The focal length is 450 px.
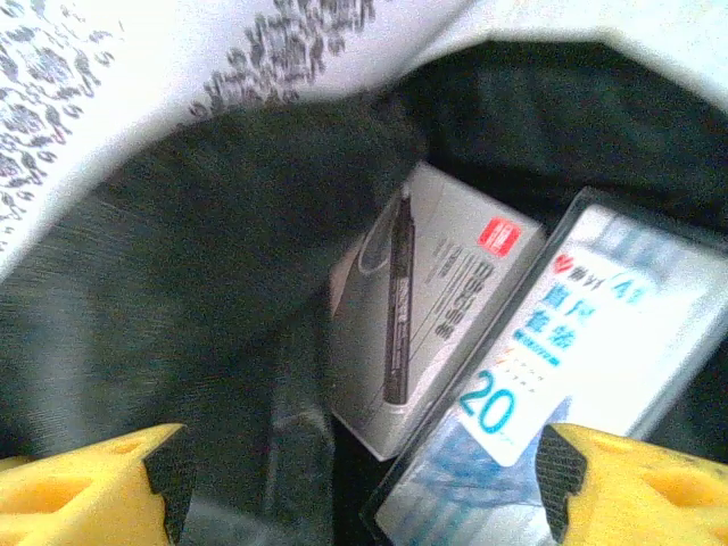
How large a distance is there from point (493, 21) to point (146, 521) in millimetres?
356

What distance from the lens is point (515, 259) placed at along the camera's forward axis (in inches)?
8.49

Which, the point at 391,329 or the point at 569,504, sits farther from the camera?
the point at 391,329

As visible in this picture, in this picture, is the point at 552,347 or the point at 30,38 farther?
the point at 30,38

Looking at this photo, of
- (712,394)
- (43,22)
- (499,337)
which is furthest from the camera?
(43,22)

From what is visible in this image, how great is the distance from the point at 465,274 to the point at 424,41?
0.253 meters

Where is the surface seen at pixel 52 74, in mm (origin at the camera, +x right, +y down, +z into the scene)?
(-235, -154, 334)

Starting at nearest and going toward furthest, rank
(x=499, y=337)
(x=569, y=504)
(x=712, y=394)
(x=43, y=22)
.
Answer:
1. (x=569, y=504)
2. (x=712, y=394)
3. (x=499, y=337)
4. (x=43, y=22)

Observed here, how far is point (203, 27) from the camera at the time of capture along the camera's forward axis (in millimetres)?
331

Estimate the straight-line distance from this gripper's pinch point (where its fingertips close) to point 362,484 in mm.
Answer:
189

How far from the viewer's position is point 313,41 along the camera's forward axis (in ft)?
1.182

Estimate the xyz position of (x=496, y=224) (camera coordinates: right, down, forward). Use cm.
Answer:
(6.5, -2.6, 22.1)

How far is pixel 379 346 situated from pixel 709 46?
228mm

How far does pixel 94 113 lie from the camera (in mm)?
369

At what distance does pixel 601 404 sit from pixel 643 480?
0.144 m

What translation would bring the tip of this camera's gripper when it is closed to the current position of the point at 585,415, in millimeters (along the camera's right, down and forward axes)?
(98, 26, 104)

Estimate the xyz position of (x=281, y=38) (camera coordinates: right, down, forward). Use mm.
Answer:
(-66, -190, 352)

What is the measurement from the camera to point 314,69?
0.382m

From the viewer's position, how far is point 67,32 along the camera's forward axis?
313 mm

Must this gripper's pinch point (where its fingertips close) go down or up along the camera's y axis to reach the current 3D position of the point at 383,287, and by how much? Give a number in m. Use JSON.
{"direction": "up", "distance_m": 0.030}

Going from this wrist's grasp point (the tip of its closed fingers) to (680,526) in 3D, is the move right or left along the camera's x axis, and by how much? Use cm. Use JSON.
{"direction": "right", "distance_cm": 3.9}

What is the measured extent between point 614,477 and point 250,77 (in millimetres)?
390

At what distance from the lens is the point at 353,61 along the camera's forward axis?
383 millimetres

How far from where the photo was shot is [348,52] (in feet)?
1.232

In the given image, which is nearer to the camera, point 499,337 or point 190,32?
point 499,337

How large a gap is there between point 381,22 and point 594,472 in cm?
37.4

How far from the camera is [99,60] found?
0.333m
